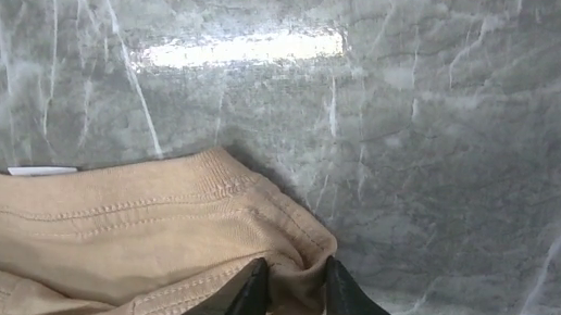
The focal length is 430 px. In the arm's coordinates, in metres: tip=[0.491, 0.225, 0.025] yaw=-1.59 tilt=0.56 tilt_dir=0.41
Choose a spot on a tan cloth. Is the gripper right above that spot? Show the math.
Tan cloth: at (80, 261)
Where the gripper would land: (295, 269)
Error right in the image ≈ -0.091 m
Error up in the image ≈ -0.008 m
Image right, in the arm's axes = (cos(yaw), sin(yaw)) = (cos(-1.59), sin(-1.59)) = (-0.019, -1.000)
Image up, in the arm's axes = (-sin(yaw), cos(yaw)) = (1.000, -0.019)
Move = error right × image right + error up × image up = -0.091 × (-0.019, -1.000) + (-0.008) × (1.000, -0.019) = (-0.006, 0.091) m
New position = tip + move = (0.491, 0.225) + (-0.006, 0.091) = (0.485, 0.316) m
Distance to move = √((-0.006)² + 0.091²) = 0.091 m
Lined up (within 0.02 m)? 0.091 ≥ 0.02, so no
